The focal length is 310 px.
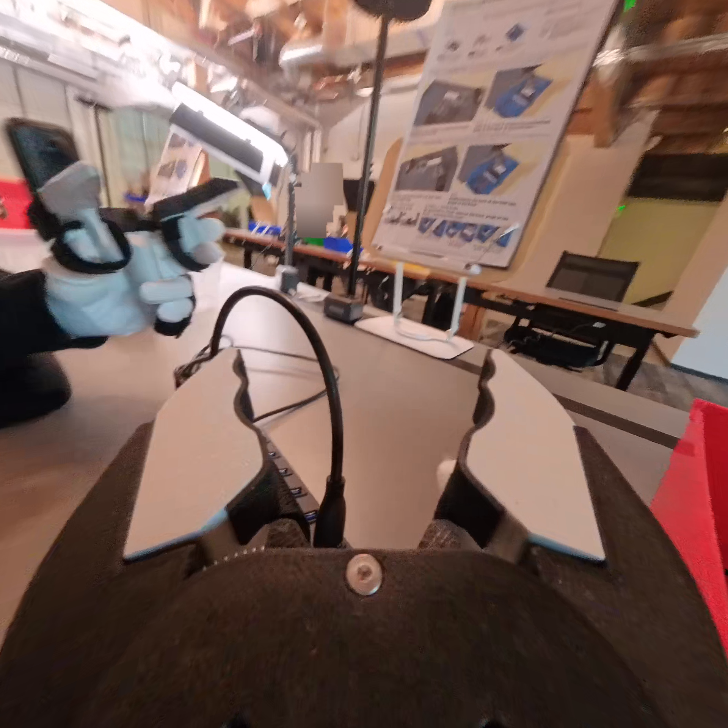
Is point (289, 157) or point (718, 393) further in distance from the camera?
point (718, 393)

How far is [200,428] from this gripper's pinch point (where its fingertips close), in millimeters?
80

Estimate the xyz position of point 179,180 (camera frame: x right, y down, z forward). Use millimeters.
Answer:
(-658, -657, 1092)

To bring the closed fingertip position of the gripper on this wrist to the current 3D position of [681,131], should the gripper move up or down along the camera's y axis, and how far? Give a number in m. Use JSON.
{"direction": "up", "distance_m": 3.560}

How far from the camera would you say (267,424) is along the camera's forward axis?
300mm

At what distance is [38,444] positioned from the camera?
234 millimetres

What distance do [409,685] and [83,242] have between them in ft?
0.999

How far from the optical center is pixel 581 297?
1780 mm

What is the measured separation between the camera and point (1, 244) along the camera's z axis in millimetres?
453

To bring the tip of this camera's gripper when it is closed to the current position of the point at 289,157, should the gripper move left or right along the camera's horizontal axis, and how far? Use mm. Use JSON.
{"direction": "left", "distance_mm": 217}

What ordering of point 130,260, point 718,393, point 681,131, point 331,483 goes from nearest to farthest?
point 331,483 < point 130,260 < point 718,393 < point 681,131

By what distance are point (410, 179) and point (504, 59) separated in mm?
219

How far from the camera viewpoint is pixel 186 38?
370.7 cm

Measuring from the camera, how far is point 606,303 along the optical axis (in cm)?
167.3

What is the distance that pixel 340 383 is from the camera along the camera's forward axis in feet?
1.327

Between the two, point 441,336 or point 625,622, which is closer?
point 625,622

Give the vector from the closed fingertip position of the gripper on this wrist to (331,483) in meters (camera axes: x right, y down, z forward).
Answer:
(-0.015, 0.065, 0.000)

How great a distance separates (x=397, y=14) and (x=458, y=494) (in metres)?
2.152

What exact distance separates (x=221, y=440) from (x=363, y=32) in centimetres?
443.9

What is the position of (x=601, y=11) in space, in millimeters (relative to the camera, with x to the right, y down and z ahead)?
(332, -494, 428)

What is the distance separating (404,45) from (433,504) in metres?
4.263

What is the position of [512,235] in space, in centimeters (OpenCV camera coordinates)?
(23.6, -20.4, 48.6)

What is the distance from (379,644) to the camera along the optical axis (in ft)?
0.140

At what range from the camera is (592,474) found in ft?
0.233

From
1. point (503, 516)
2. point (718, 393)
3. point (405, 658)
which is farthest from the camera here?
point (718, 393)

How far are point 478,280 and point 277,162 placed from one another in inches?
28.13

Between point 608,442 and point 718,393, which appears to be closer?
point 608,442
